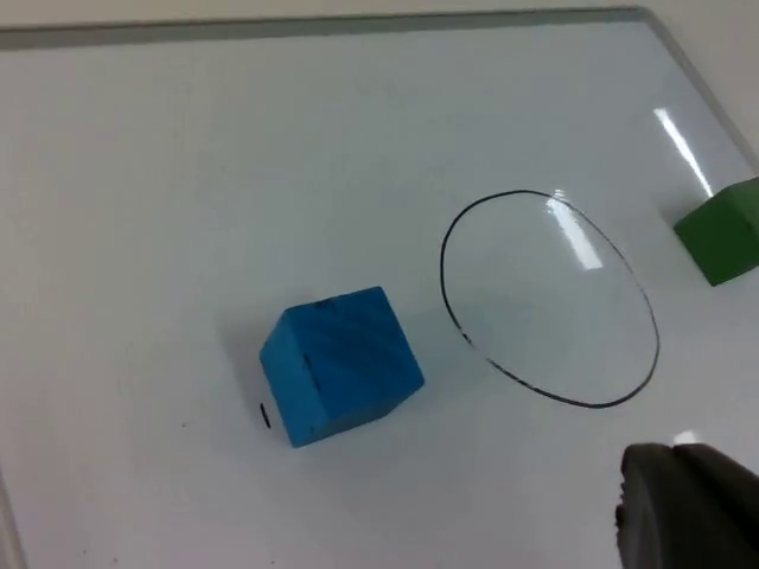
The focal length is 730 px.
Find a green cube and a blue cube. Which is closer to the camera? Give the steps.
Green cube: at (718, 231), depth ≈ 48.1 cm
Blue cube: at (338, 362), depth ≈ 30.1 cm
Compare the depths: 30.1 < 48.1
Answer: blue cube
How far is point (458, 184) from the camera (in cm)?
45.5
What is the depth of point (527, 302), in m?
0.43
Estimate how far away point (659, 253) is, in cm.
49.1
